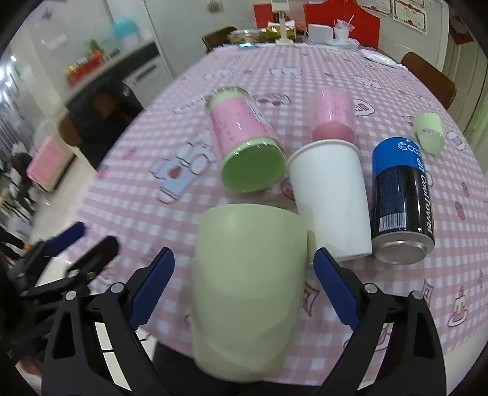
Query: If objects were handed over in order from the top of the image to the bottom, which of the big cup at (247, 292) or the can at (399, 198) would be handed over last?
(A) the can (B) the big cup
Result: B
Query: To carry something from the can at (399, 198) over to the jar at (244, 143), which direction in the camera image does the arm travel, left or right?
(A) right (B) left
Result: B
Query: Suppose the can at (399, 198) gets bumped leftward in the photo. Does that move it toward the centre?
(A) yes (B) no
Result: A
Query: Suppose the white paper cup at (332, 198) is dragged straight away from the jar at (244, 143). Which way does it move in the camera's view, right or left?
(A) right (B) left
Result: A
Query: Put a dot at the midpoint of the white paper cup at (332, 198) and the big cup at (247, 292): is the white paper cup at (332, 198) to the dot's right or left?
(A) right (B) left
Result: A
